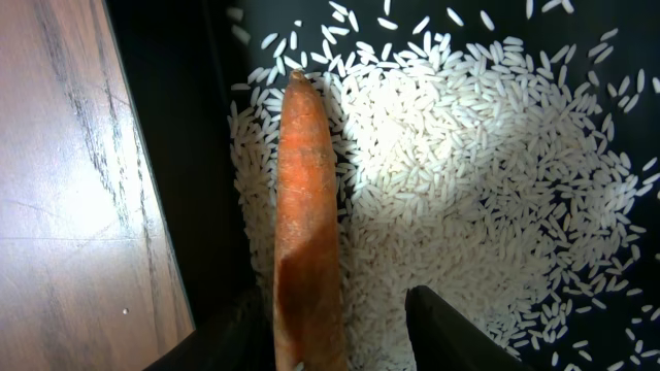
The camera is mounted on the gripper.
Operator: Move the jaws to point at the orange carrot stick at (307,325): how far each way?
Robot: left 0.3 in, then down 0.6 in
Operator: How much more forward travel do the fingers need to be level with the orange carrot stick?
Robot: 0.2 in
